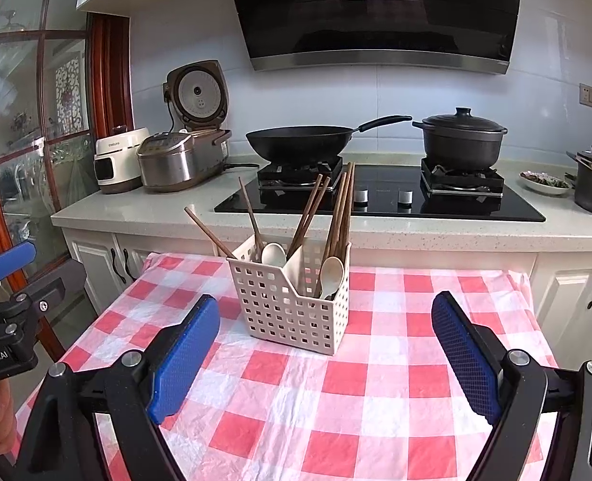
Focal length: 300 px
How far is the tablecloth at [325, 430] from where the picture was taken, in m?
Approximately 0.294 metres
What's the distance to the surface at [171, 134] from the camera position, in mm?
Approximately 835 millimetres
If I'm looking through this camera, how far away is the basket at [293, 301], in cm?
Approximately 37.2 centimetres
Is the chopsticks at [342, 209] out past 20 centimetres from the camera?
Yes
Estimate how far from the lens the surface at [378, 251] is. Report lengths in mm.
Approximately 567 millimetres
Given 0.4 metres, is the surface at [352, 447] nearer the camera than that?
Yes
